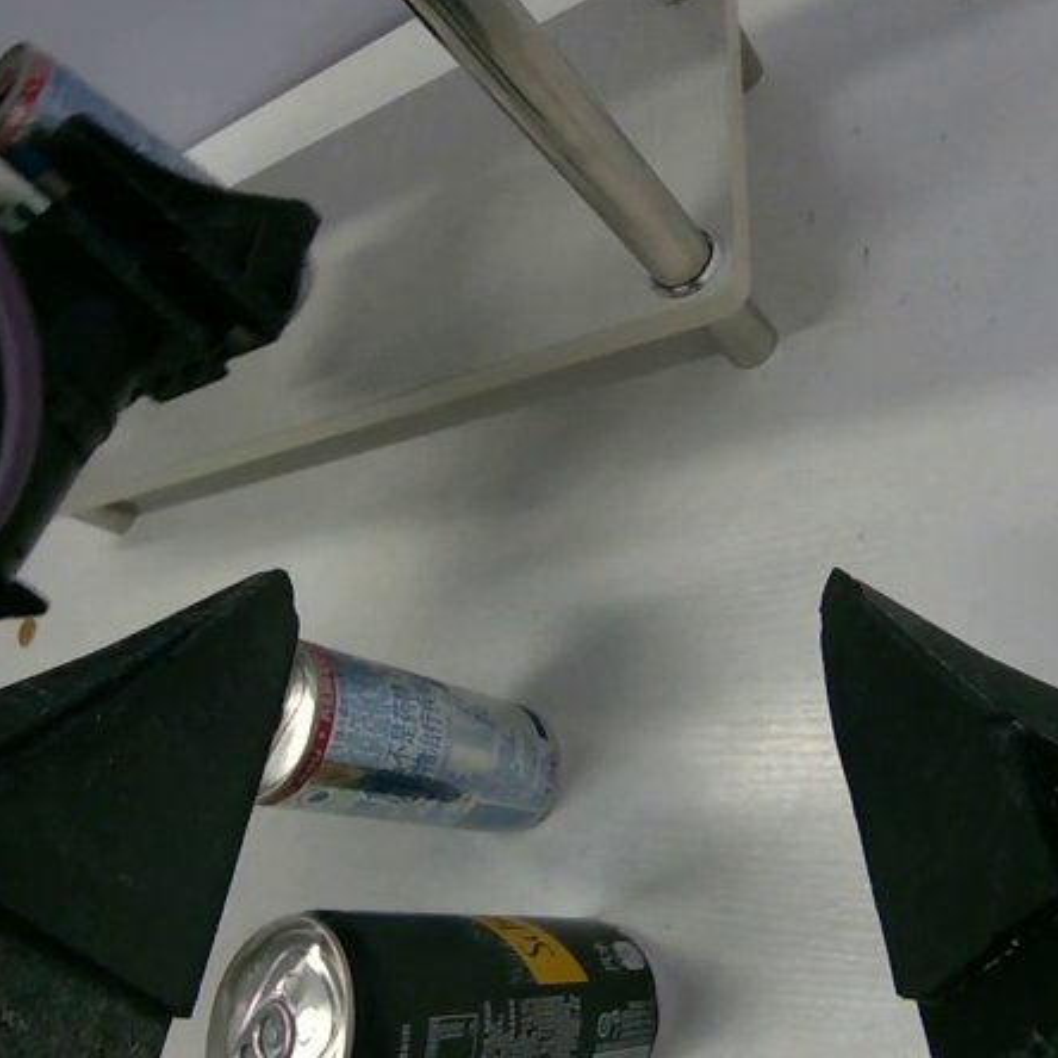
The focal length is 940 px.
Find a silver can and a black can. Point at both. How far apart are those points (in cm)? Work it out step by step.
Silver can: pixel (380, 742), depth: about 30.2 cm
Black can: pixel (332, 985), depth: about 22.3 cm
Gap across the image: about 3.7 cm
Depth gap = 30.2 - 22.3 = 7.9 cm
Total distance = sqrt(gap across the image^2 + depth gap^2) = sqrt(3.7^2 + 7.9^2) = 8.7 cm
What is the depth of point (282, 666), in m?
0.145
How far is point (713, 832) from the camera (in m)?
0.336
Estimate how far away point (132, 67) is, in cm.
73.4
